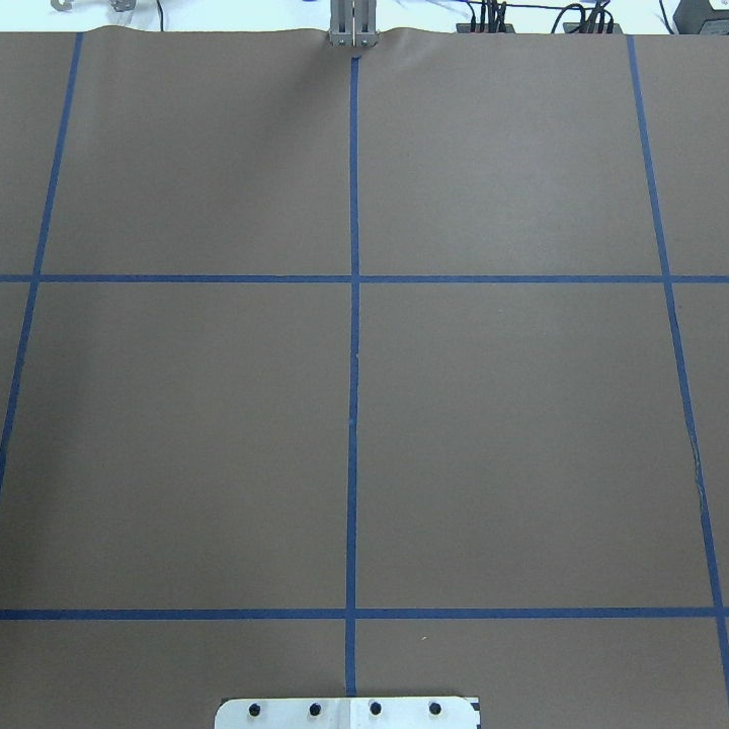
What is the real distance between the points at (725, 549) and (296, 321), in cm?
56.0
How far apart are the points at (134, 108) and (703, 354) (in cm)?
82.2
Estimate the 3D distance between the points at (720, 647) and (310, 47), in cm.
93.0
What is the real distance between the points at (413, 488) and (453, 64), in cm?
62.0
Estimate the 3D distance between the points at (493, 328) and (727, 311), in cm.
29.7
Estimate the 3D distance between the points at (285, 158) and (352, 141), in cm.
9.7
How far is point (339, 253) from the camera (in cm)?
91.0
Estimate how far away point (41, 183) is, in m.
0.940
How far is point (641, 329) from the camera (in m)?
0.883
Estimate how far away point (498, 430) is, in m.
0.830
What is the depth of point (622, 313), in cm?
89.2
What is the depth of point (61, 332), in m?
0.865
